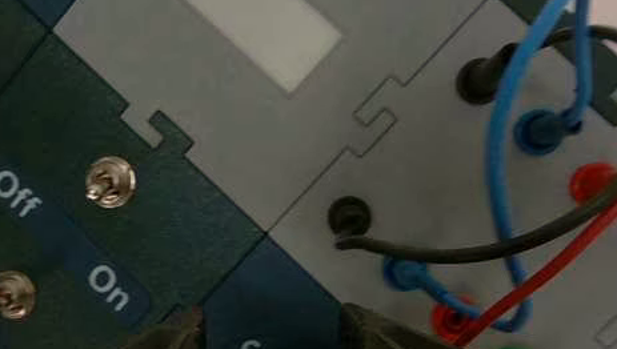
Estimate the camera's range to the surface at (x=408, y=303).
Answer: Approx. 17.9 cm.
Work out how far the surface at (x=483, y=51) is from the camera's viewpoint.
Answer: Approx. 18.1 cm.
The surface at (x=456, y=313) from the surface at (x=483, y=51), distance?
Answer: Approx. 8.0 cm.
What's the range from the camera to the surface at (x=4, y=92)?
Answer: Approx. 18.5 cm.
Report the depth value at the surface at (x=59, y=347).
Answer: Approx. 18.3 cm.
